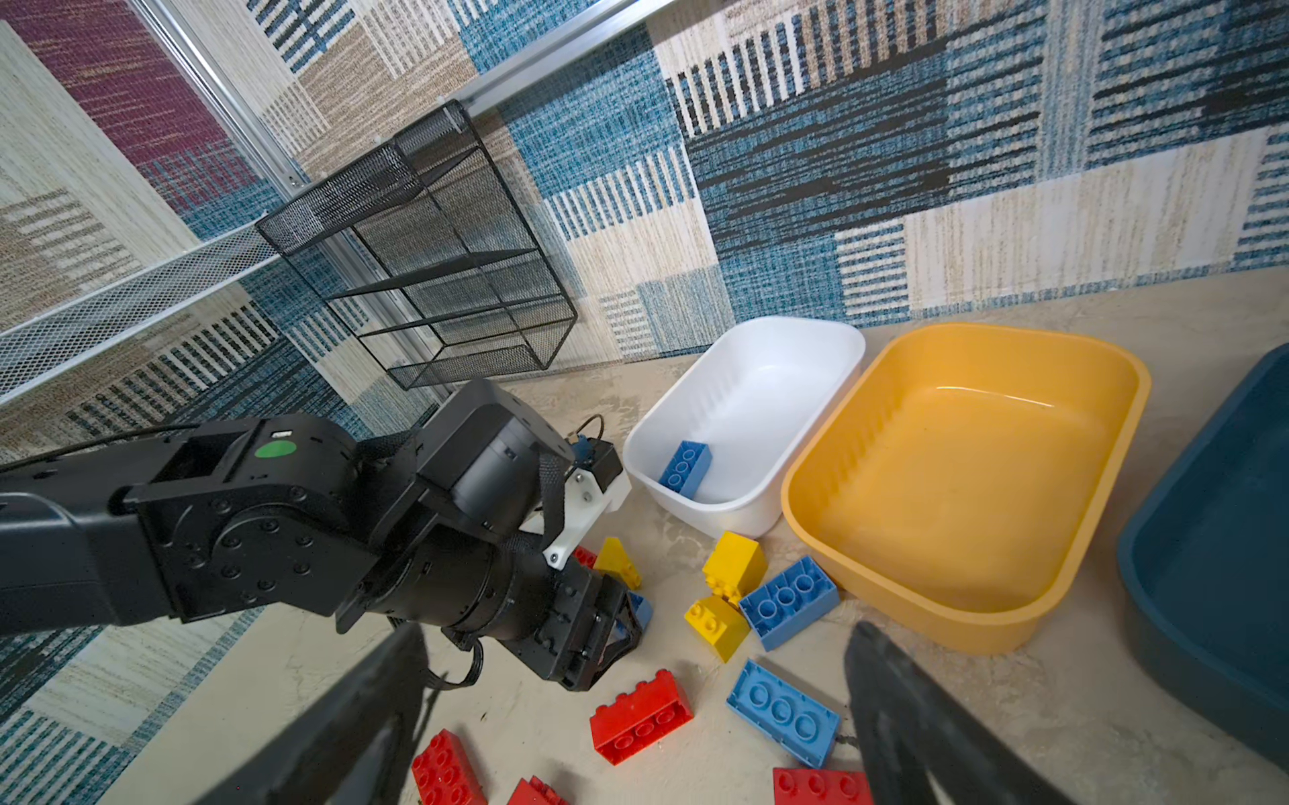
In a nearest-first ordering of the blue brick at <687, 467> and the red lego at <628, 725> by distance from the camera, would placing the red lego at <628, 725> second be correct or wrong?
wrong

Which direction should the blue lego at <781, 711> be pushed, toward the camera or away from the camera, so it ends up the same distance from the lens as the blue brick at <687, 467>?
away from the camera

